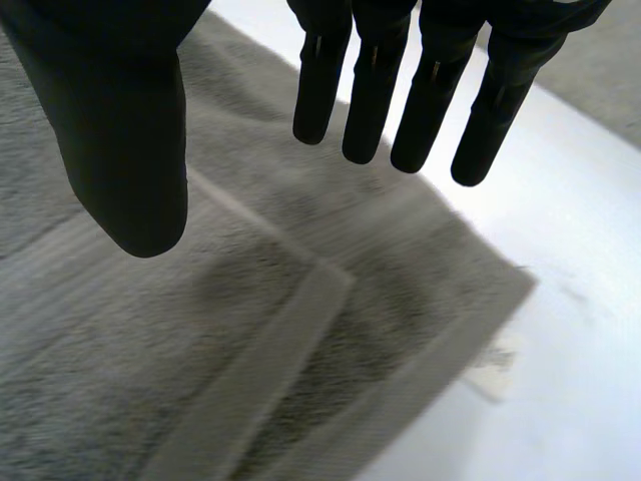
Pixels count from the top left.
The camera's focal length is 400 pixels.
The depth of the surface at x=558, y=253 exceeds that of the surface at x=449, y=432 by 10.2 centimeters.
The depth offset of the surface at x=613, y=308 relative to the surface at x=628, y=385 is 3.8 centimeters.
From the viewpoint of this photo, the surface at x=553, y=224 is 29.8 centimeters away.
Looking through the camera, the surface at x=591, y=385 is about 20.7 centimeters away.
The distance between the lens and the surface at x=467, y=402 is 18.1 centimeters.
